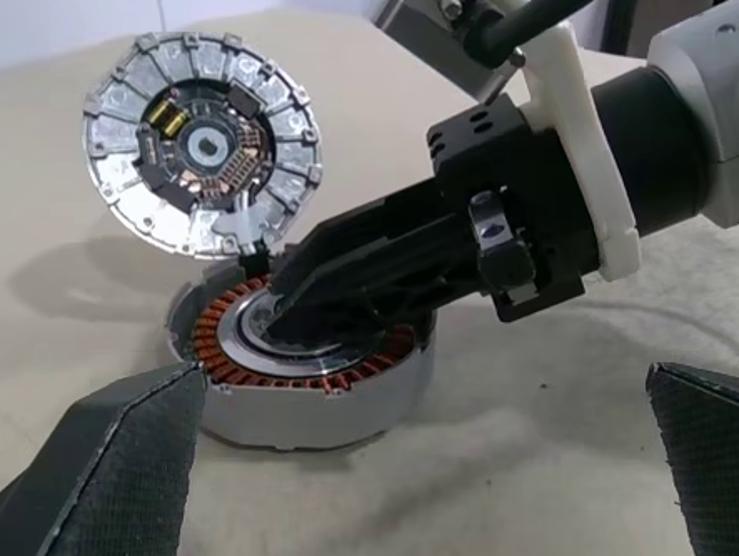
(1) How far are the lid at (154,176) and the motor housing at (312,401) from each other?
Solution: 11.4 centimeters.
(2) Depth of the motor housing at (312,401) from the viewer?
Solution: 19.2 centimeters.
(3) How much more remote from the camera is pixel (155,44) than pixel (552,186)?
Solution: 7.2 centimeters.
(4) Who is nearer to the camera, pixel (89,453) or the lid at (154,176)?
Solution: Pixel (89,453).
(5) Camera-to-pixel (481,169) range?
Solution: 17.4 centimeters.
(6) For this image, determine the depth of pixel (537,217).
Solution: 17.5 centimeters.
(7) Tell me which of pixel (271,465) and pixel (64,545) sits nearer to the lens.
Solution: Pixel (64,545).
